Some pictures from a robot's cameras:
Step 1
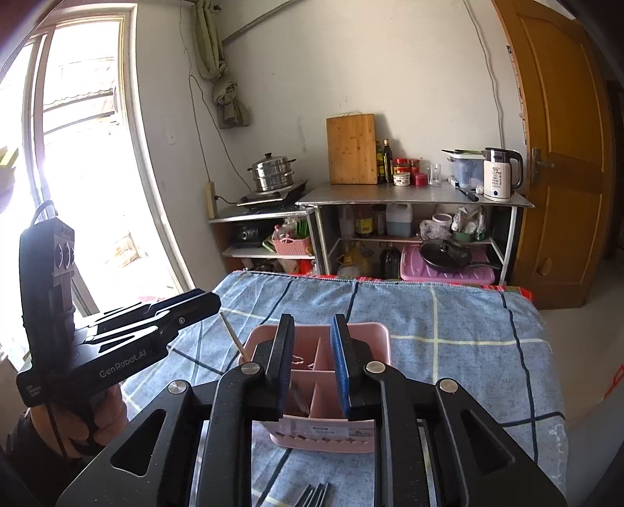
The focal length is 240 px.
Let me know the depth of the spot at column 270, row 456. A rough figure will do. 229 mm
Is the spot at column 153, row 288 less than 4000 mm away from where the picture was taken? yep
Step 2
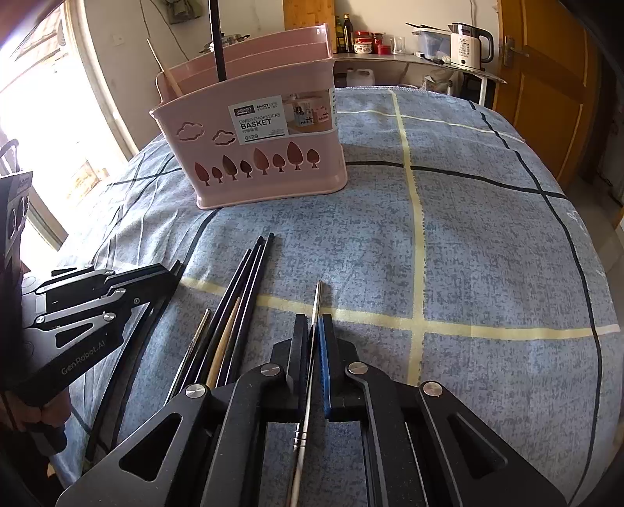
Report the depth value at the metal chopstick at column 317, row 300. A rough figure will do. 135 mm
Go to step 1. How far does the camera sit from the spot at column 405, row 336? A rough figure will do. 371 mm
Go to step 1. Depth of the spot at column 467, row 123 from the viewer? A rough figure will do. 1008 mm
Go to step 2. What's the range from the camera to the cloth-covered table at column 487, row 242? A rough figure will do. 136 mm
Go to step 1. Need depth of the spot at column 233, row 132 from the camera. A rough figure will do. 1528 mm
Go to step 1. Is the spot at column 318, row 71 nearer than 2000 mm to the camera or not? yep
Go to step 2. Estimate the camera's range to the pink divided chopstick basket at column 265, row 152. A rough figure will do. 170 mm
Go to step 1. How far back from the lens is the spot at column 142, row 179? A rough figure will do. 1051 mm
